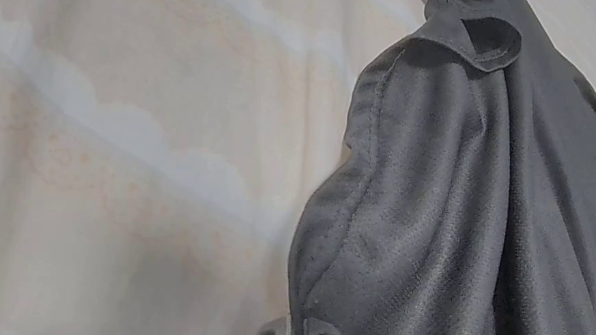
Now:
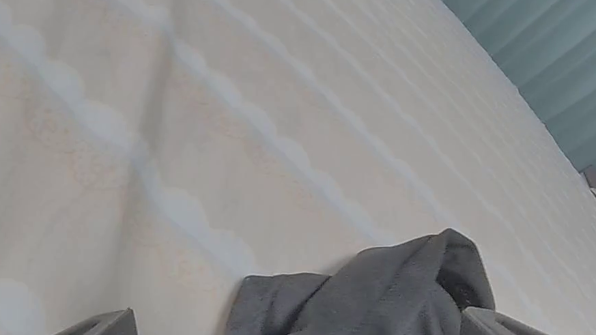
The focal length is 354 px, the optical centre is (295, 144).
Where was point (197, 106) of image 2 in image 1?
out of view
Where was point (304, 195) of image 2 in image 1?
out of view
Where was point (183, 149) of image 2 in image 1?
out of view
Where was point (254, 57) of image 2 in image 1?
out of view
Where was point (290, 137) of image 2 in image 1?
out of view
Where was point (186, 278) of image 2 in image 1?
out of view
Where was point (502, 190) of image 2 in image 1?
out of view
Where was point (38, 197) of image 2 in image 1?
out of view
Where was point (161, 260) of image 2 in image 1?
out of view
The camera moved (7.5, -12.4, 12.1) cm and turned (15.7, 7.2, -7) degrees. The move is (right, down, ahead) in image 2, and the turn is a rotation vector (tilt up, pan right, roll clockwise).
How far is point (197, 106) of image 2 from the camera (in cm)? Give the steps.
Same point in image 1: out of view, so can't triangulate
Depth by eye ~ 18.1 cm
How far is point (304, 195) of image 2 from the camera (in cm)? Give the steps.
Same point in image 1: out of view, so can't triangulate
Depth by eye ~ 19.4 cm
